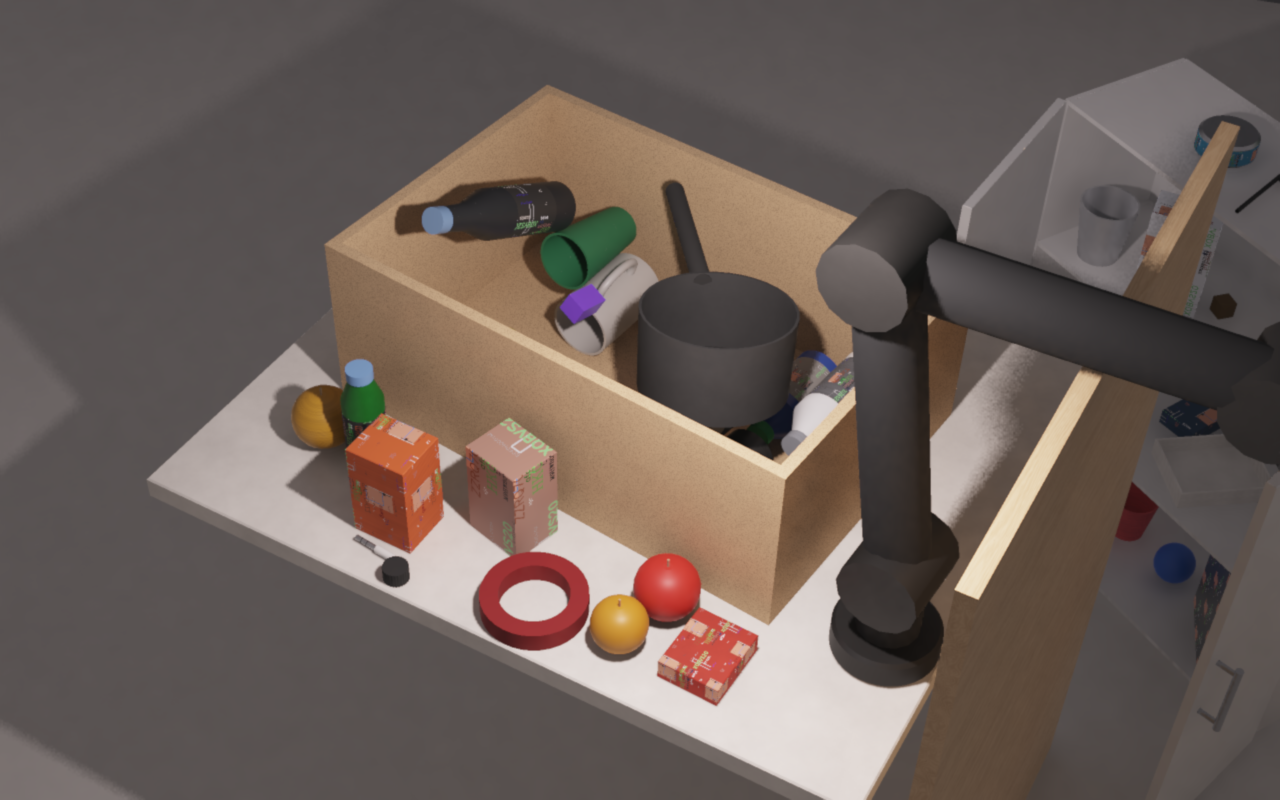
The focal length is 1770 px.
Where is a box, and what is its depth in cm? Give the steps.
Pixel: (707, 656)
Edge pixels: (675, 639), (740, 672)
Span in the image = √((740 − 675)² + (672 − 639)²) = 73 px
Actual span ≈ 7.5 cm
Depth = focal length × actual span / span in the image = 1770 × 7.5 / 73 = 181.8 cm
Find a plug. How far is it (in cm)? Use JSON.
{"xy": [375, 547], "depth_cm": 190.8}
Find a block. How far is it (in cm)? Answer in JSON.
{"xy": [582, 303], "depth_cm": 205.9}
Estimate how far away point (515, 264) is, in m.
2.275
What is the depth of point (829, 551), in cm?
192.0
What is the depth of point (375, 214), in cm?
199.0
